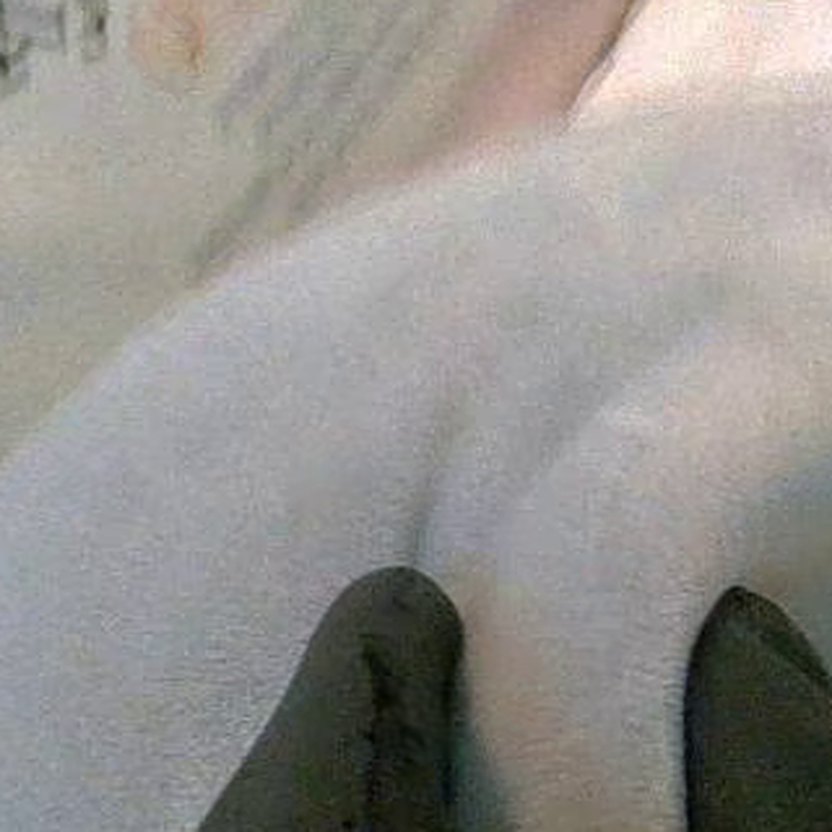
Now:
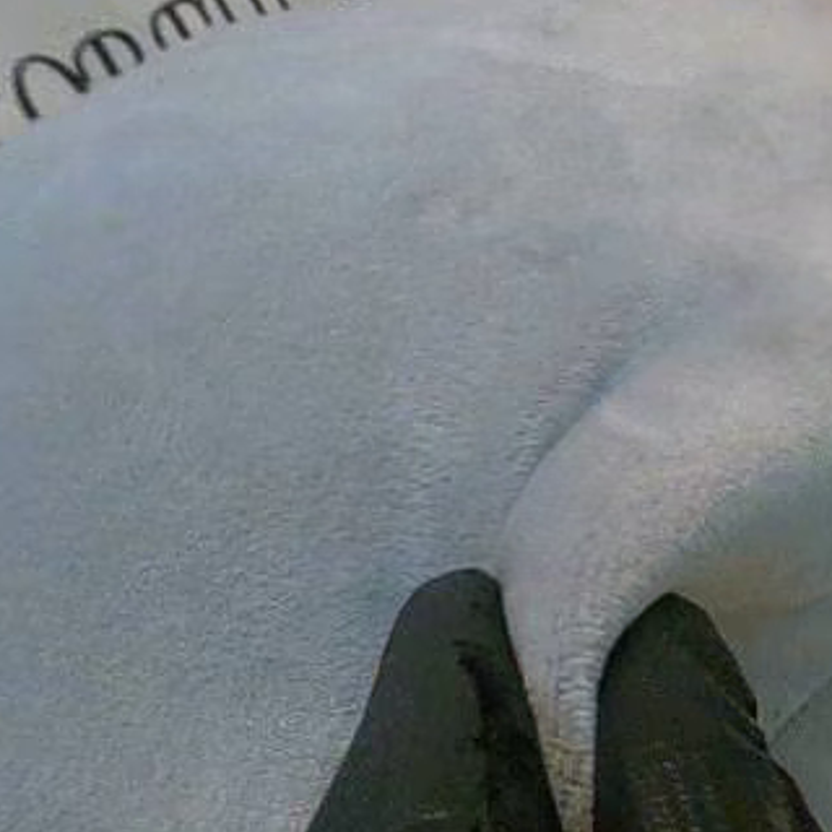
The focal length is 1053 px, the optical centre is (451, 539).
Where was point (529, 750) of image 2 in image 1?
on the gripper
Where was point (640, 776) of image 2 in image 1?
on the gripper
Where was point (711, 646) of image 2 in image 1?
on the gripper
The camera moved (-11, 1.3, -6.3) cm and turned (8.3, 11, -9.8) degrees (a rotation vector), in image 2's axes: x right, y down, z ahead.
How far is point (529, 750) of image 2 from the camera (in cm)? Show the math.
Match in image 1: it moves with the camera, so can't triangulate
Depth by eye ≈ 7.1 cm
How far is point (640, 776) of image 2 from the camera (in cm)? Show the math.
Match in image 1: it moves with the camera, so can't triangulate
Depth by eye ≈ 6.7 cm
